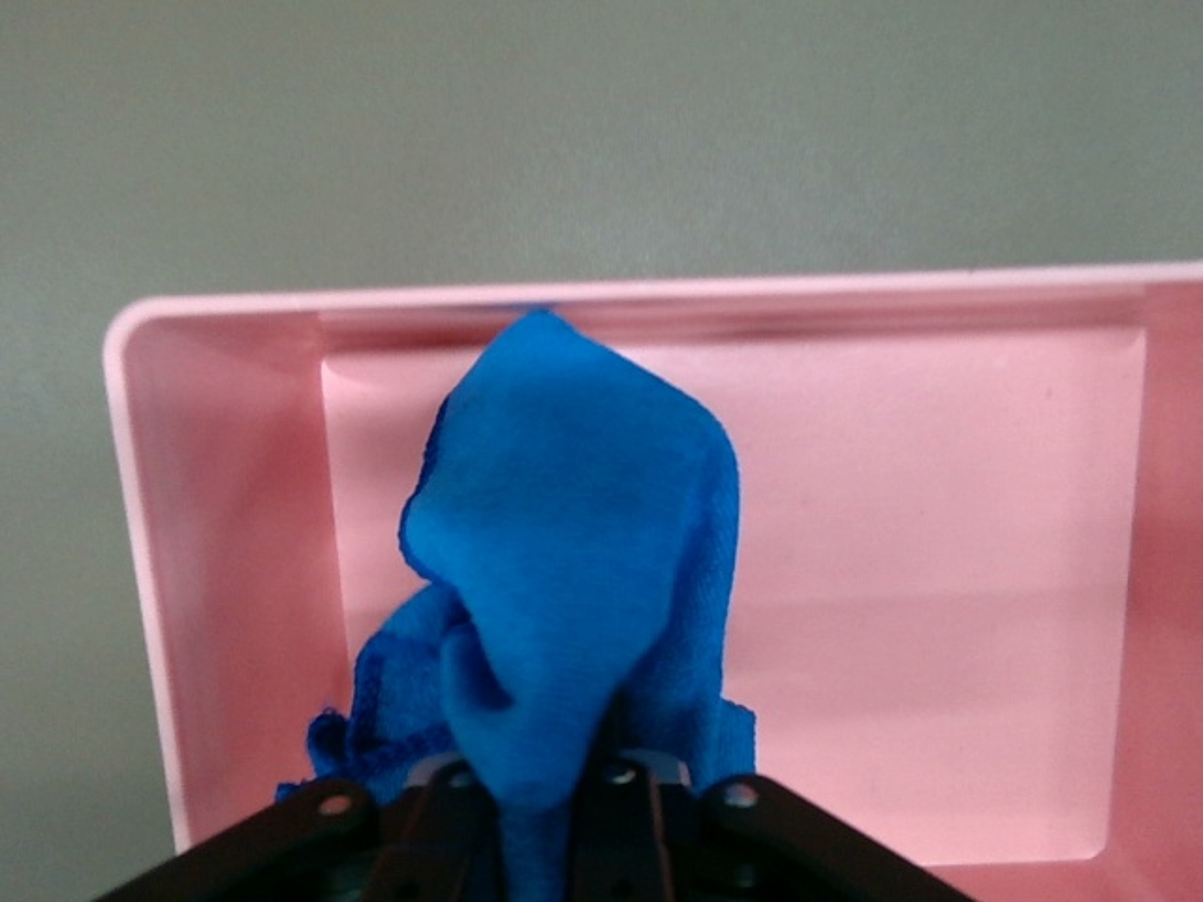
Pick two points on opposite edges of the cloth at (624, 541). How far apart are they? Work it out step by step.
Physical size ≈ 7.6 cm
Opposite edges: (481, 777), (704, 410)
Size in pixels = sqrt((704 - 481)^2 + (777 - 410)^2) = 429 px
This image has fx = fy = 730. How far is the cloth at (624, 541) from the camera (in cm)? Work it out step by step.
Depth = focal length * physical size / size in pixels = 730 * 7.6 / 429 = 12.9 cm
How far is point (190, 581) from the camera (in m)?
0.190
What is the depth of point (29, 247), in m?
0.256
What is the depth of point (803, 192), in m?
0.254
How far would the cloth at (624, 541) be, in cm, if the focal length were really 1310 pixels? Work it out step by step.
Depth = focal length * physical size / size in pixels = 1310 * 7.6 / 429 = 23.2 cm
